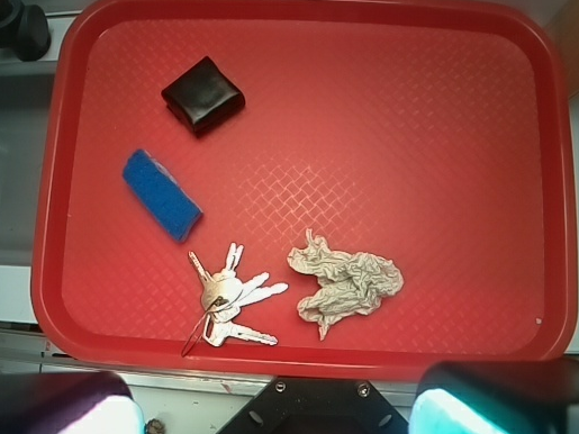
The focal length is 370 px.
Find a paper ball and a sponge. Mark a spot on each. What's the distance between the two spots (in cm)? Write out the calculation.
Paper ball: pixel (346, 283), depth ≈ 25.8 cm
Sponge: pixel (162, 193), depth ≈ 26.9 cm
Offset in the image plane ≈ 14.7 cm
Depth offset = 26.9 − 25.8 = 1.1 cm
Distance = √(offset in the image plane² + depth offset²) = √(14.7² + 1.1²) = 14.7 cm
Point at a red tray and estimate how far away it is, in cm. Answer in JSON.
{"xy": [461, 123], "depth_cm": 29.0}
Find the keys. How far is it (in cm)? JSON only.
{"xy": [228, 300], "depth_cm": 27.6}
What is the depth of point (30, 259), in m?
0.307
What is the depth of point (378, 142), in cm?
29.0
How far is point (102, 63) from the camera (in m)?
0.305
